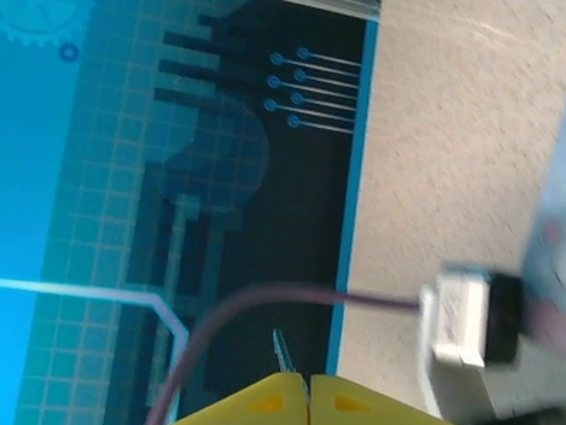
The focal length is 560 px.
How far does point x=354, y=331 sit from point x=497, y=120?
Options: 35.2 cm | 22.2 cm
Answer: 35.2 cm
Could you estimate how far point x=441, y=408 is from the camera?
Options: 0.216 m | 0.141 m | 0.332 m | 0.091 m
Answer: 0.216 m
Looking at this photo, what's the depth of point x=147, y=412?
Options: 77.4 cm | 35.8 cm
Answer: 77.4 cm
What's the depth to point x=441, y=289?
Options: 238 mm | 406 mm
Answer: 238 mm
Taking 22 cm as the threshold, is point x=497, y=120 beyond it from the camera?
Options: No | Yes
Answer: Yes
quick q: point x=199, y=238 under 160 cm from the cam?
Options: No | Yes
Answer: Yes
